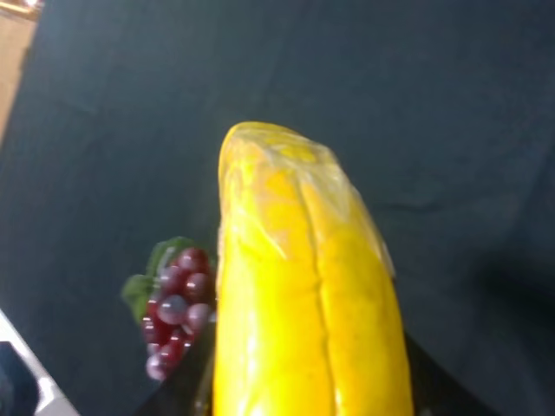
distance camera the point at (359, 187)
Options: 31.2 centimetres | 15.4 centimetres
31.2 centimetres
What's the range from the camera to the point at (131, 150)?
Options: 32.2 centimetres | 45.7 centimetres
45.7 centimetres
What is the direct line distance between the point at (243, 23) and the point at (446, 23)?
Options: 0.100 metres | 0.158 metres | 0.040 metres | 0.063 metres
0.158 metres
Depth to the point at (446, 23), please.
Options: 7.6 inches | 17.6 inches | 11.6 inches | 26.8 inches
11.6 inches
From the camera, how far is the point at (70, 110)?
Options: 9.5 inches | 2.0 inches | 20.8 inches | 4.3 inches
20.8 inches
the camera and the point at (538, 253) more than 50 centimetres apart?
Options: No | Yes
No
